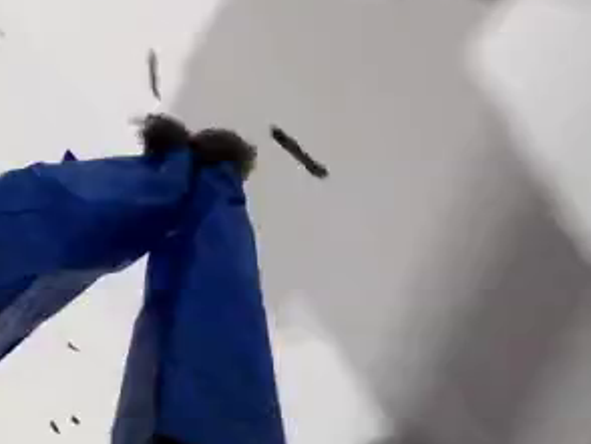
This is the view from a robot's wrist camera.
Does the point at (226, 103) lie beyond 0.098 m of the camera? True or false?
True.
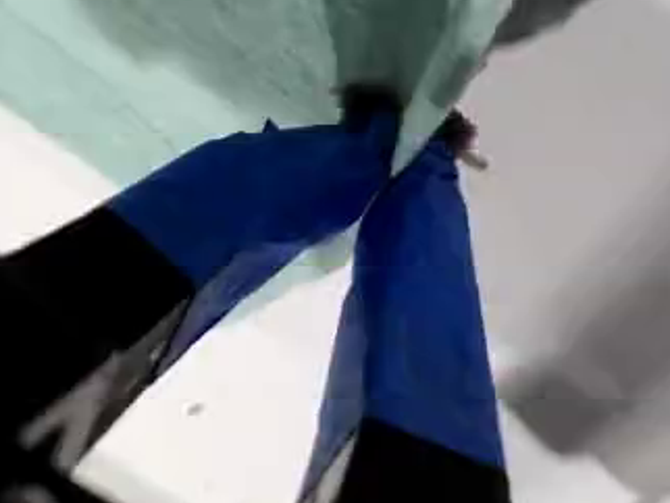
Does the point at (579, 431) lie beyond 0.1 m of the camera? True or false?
True.
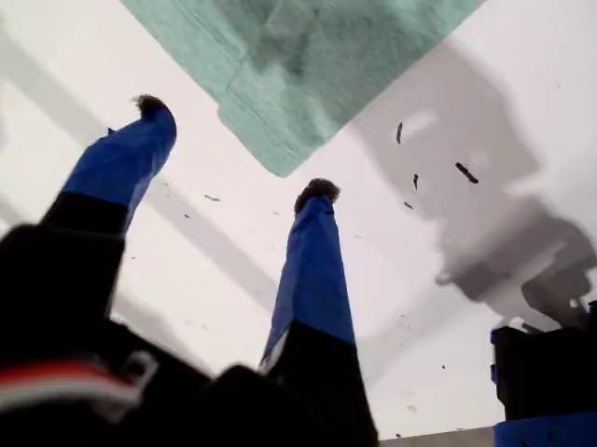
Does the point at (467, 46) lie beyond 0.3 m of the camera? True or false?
False.
